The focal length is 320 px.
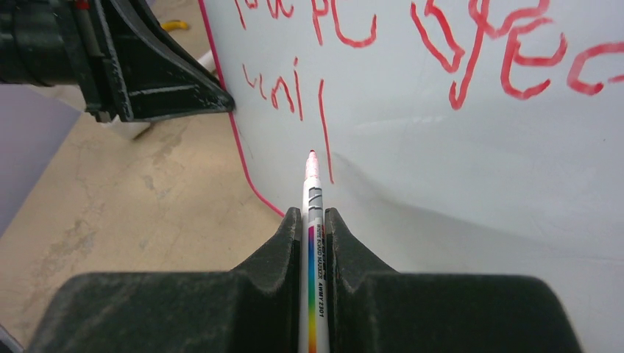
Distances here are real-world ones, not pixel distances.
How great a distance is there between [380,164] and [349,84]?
47mm

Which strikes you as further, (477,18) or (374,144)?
(374,144)

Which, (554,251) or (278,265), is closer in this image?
(278,265)

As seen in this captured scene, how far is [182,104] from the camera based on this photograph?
0.266m

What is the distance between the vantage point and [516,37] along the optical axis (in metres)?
0.102

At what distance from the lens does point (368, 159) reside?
0.186 meters

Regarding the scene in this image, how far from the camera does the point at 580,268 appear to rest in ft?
0.409

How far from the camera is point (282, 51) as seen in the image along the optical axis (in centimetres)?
19.5

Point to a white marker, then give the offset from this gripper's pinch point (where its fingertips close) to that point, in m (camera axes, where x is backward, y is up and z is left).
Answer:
(314,195), offset (-0.004, 0.019, 0.000)

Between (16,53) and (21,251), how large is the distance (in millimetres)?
456

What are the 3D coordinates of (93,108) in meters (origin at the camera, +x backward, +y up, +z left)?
(-0.233, 0.053, 0.166)

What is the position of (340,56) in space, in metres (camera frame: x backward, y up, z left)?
(-0.162, 0.063, -0.011)

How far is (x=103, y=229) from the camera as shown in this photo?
0.457 m

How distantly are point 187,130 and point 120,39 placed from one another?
0.845 feet

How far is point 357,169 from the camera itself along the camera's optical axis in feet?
0.652

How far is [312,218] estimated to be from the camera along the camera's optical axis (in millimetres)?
134

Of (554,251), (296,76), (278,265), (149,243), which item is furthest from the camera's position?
(149,243)

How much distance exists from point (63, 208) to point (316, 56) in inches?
21.67
